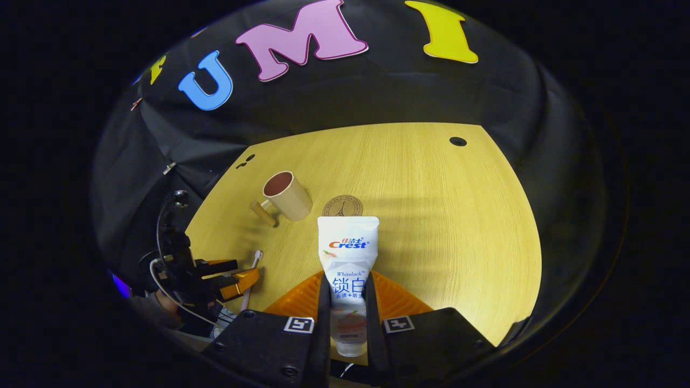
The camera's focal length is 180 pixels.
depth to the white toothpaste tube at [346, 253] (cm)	12.6
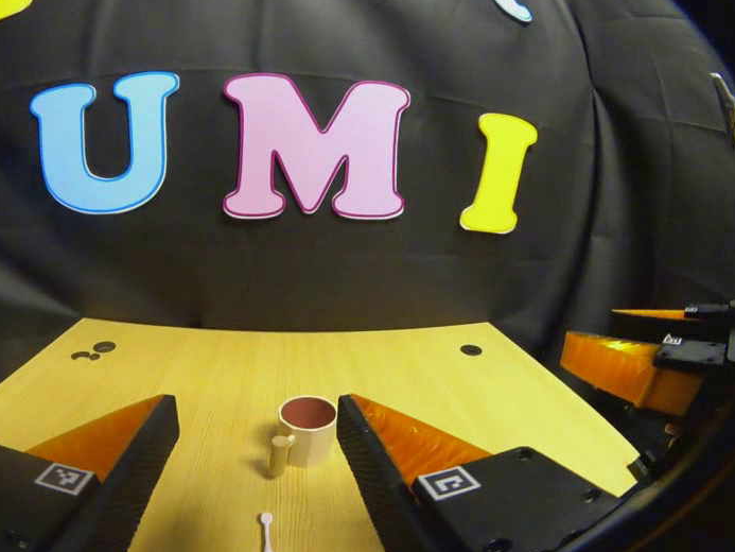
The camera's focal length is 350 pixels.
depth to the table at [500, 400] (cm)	59.1
